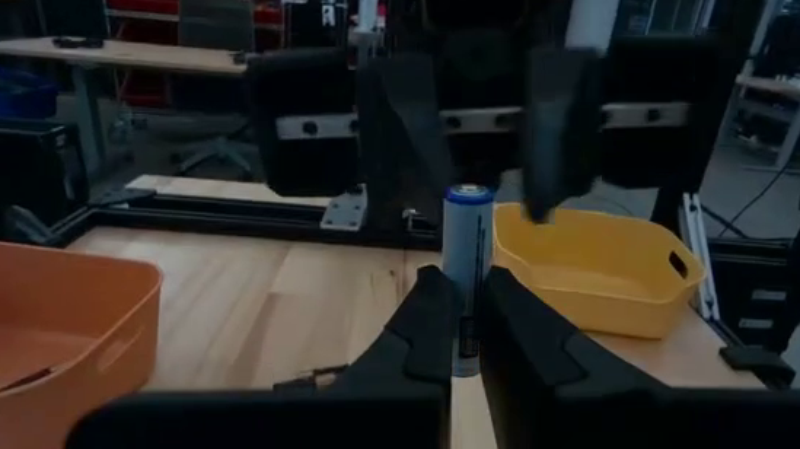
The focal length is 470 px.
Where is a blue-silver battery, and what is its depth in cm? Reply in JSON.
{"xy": [468, 198], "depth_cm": 9.5}
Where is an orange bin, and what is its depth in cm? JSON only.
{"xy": [54, 311], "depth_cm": 38.7}
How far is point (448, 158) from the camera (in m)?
0.14
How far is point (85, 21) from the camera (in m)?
3.38
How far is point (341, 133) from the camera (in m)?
0.20
